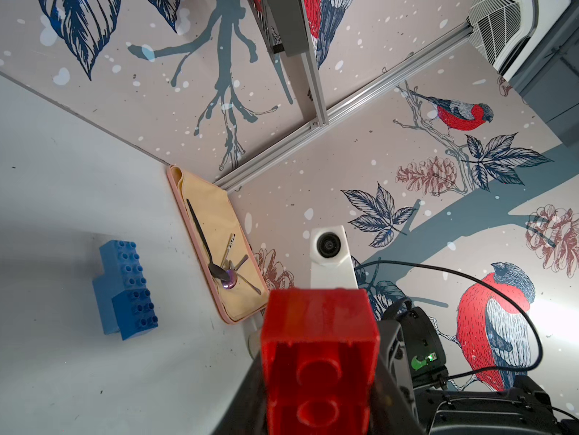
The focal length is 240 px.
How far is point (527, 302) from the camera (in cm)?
61.8
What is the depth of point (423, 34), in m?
0.724
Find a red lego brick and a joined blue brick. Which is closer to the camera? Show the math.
Red lego brick: at (320, 334), depth ≈ 6.7 cm
Joined blue brick: at (125, 305), depth ≈ 27.9 cm
Compare the depths: 6.7 < 27.9
Closer: red lego brick
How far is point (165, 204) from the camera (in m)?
0.510
